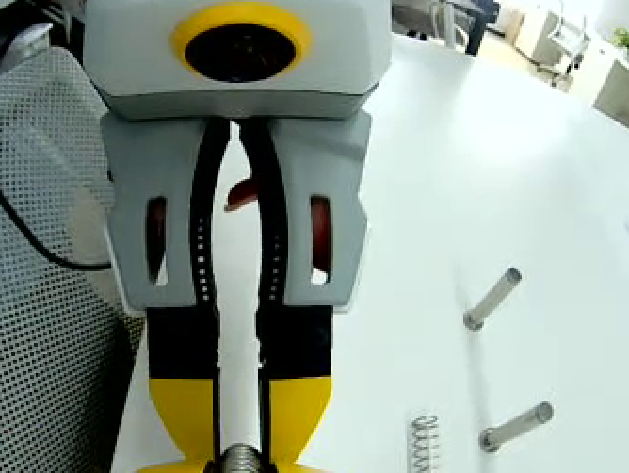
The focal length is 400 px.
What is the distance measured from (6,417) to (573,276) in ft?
1.546

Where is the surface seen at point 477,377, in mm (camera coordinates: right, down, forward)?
(117, 93, 249)

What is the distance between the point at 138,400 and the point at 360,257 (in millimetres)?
155

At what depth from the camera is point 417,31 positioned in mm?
2482

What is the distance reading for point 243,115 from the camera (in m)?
0.113

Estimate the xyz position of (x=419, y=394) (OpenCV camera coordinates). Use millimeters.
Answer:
(69, 97, 233)

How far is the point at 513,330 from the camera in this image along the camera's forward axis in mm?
284

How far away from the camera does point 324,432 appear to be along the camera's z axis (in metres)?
0.206

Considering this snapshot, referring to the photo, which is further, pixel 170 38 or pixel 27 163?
pixel 27 163

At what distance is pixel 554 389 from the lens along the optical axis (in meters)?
0.256

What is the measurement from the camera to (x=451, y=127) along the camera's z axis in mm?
477

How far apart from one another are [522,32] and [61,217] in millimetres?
4780

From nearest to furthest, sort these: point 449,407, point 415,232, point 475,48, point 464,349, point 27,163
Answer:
1. point 27,163
2. point 449,407
3. point 464,349
4. point 415,232
5. point 475,48

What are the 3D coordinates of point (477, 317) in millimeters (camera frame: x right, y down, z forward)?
(119, 55, 268)

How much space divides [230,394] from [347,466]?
0.257 ft

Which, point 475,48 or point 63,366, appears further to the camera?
point 475,48

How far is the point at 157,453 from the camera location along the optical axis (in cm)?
17.5

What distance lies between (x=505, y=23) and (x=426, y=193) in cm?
458.9

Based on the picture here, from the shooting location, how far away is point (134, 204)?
11.0 cm

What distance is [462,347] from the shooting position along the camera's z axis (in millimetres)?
263

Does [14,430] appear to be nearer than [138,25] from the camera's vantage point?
No

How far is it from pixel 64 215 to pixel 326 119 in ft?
0.585

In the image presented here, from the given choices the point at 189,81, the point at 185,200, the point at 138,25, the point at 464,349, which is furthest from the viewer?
the point at 464,349
